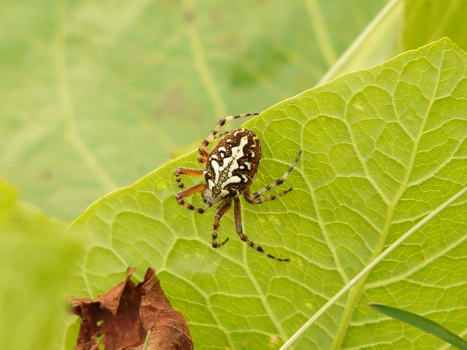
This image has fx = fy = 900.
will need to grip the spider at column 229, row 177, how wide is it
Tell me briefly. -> I'd say 1.8 centimeters.
